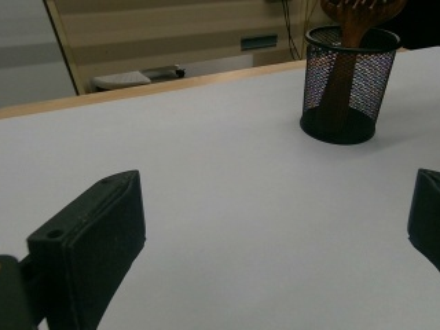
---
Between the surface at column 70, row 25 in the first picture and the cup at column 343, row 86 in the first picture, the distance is 126.4 cm.
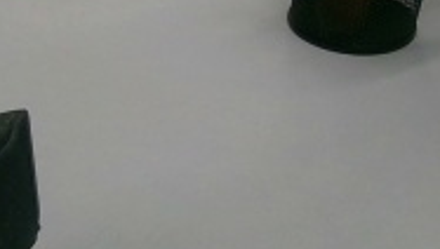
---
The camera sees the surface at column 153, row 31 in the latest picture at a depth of 32.4 cm.
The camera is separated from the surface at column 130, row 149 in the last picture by 23.9 cm.
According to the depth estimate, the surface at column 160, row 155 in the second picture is 23.5 cm from the camera.
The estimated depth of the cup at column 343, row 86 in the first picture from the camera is 26.7 cm.
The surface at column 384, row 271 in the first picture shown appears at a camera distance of 17.9 cm.
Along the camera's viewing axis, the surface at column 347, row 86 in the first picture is 26.6 cm out.
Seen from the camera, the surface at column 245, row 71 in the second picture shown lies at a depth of 29.1 cm.
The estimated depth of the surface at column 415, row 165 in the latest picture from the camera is 23.4 cm.
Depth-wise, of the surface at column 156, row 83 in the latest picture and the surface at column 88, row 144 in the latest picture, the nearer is the surface at column 88, row 144 in the latest picture.
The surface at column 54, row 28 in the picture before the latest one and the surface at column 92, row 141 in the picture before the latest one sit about 111.8 cm from each other.
